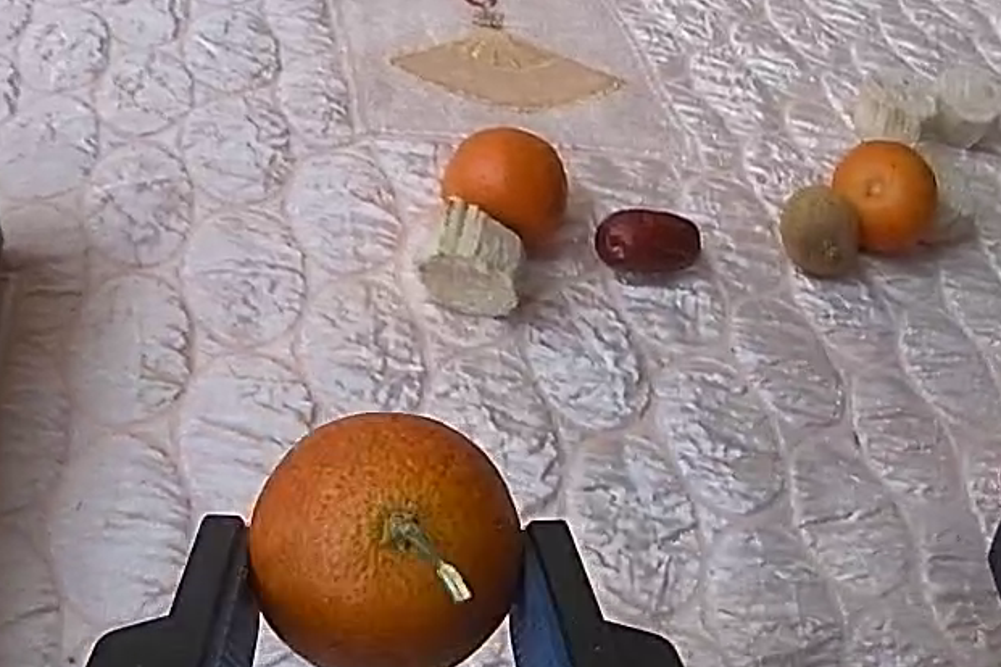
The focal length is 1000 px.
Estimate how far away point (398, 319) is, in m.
0.245
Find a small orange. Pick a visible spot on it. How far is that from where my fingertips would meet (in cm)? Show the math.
Where the fingertips would meet: pixel (375, 577), depth ~ 13.1 cm
Small orange: pixel (387, 540), depth ~ 10.4 cm
Forward = object depth - fingertip depth = 10.4 - 13.1 = -2.7 cm
Right of the fingertips ~ 0.1 cm
Down from the fingertips ~ -1.1 cm
Straight-line distance = sqrt(forward**2 + right**2 + down**2) = sqrt((-2.7)**2 + 0.1**2 + (-1.1)**2) = 2.9 cm
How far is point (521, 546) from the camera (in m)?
0.115
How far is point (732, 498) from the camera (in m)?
0.220
